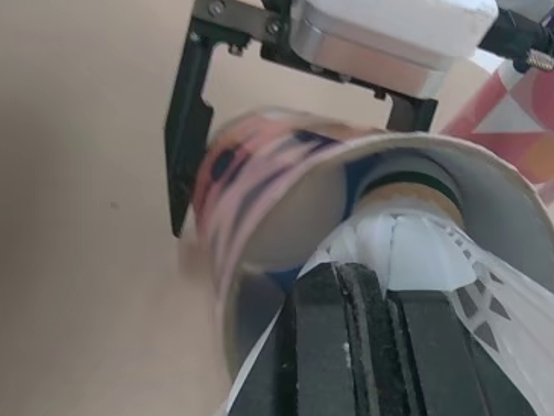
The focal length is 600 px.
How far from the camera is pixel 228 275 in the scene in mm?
129

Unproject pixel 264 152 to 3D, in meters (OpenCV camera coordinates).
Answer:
(-0.003, -0.013, 0.146)

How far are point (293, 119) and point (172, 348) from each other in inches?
3.53

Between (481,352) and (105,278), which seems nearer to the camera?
(481,352)

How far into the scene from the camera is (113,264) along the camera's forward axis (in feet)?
0.698

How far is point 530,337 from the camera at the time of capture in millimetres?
101

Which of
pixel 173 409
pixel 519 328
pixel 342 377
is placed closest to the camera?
pixel 342 377

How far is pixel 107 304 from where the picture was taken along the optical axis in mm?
201

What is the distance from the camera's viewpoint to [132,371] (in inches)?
7.41

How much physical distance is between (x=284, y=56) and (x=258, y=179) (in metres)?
0.073

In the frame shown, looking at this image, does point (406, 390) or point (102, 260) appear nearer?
point (406, 390)

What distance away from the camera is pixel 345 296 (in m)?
0.078

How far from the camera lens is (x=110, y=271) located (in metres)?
0.210

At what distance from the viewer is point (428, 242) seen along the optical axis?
0.334ft

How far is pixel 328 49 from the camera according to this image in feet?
0.483

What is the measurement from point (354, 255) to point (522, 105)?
0.185 m

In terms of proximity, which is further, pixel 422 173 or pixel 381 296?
pixel 422 173

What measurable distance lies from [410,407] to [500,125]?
22.6 cm

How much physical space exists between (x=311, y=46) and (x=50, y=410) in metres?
0.123

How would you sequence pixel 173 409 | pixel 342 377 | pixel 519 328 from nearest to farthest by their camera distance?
pixel 342 377 → pixel 519 328 → pixel 173 409

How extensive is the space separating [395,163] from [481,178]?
0.74 inches

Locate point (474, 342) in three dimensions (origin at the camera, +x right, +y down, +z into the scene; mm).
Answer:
(24, 16, 70)

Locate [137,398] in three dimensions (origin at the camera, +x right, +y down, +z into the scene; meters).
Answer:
(-0.043, 0.059, 0.183)
